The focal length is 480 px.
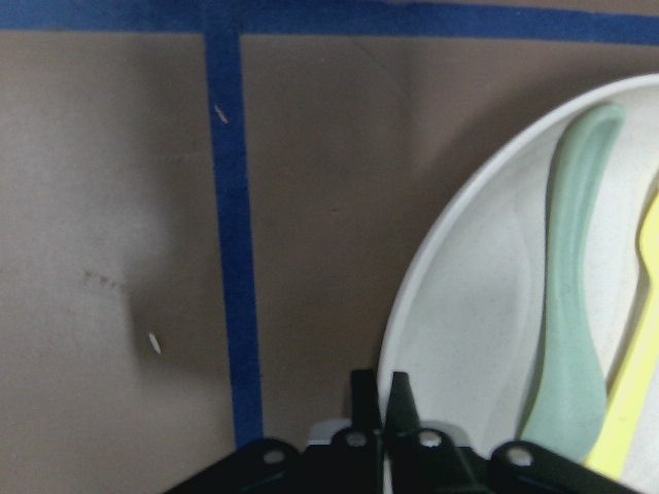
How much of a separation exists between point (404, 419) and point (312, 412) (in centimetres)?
6.0

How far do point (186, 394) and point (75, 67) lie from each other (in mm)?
107

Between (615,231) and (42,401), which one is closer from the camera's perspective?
(42,401)

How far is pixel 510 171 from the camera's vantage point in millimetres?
158

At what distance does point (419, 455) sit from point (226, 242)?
8.6cm

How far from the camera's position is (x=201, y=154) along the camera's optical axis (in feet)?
0.477

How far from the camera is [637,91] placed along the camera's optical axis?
0.160 metres

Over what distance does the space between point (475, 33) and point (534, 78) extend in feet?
0.096

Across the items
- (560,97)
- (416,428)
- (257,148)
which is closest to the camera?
(416,428)

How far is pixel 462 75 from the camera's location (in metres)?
0.163

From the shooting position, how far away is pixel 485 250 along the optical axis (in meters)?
0.163

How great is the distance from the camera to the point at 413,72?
0.158m

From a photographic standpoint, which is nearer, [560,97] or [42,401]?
[42,401]

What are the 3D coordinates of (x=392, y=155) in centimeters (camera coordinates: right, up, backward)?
(2.0, 3.1, -16.3)

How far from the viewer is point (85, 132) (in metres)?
0.135

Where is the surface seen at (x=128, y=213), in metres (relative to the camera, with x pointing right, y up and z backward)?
(-0.062, 0.010, -0.143)

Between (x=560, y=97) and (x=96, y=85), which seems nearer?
(x=96, y=85)

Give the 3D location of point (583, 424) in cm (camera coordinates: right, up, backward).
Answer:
(9.8, -7.0, -18.6)

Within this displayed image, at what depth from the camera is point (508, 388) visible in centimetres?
17.8

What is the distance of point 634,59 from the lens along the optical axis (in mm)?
181

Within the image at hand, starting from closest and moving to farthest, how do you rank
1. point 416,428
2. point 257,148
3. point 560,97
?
point 416,428 → point 257,148 → point 560,97

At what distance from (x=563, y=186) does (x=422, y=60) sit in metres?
0.064

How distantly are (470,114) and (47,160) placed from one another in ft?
0.441
